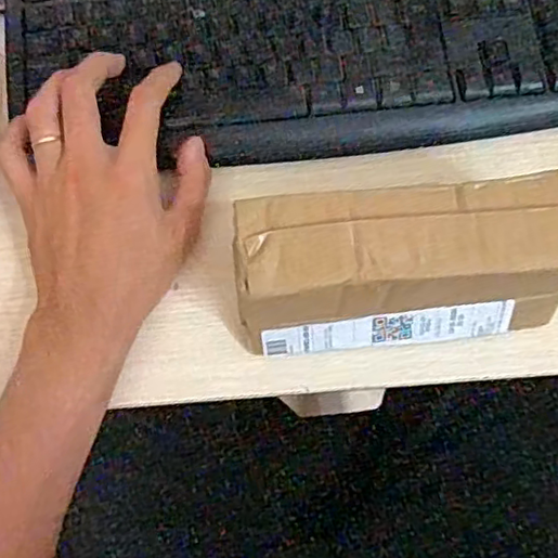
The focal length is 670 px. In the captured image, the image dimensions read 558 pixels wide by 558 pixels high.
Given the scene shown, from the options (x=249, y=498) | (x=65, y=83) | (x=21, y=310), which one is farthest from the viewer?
(x=249, y=498)

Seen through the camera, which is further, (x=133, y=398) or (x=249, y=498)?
(x=249, y=498)

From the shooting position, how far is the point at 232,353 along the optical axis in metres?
0.43

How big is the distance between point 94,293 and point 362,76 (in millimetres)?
222

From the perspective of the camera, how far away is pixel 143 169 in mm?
381

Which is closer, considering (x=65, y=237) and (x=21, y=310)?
(x=65, y=237)

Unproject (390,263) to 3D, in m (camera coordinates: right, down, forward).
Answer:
(0.056, -0.009, 0.343)

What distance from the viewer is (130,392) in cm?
40.9

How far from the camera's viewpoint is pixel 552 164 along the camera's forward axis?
1.513ft

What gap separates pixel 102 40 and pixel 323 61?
149 millimetres

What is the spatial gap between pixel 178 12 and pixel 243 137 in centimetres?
9.9

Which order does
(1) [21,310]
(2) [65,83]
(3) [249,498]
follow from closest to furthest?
(2) [65,83]
(1) [21,310]
(3) [249,498]

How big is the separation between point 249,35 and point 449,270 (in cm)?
21.4

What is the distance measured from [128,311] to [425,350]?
0.611ft

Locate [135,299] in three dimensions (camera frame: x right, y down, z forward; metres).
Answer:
(-0.083, 0.010, 0.392)

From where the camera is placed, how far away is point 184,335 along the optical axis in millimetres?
426

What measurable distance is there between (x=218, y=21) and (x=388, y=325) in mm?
231

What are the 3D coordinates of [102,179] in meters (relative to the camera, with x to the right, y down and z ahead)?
(-0.100, -0.057, 0.374)

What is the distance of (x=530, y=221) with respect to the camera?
0.35 metres

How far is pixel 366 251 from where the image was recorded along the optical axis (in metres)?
0.34

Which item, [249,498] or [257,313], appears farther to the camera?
[249,498]

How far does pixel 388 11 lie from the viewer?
44.2 centimetres

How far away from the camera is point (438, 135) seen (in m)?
0.45
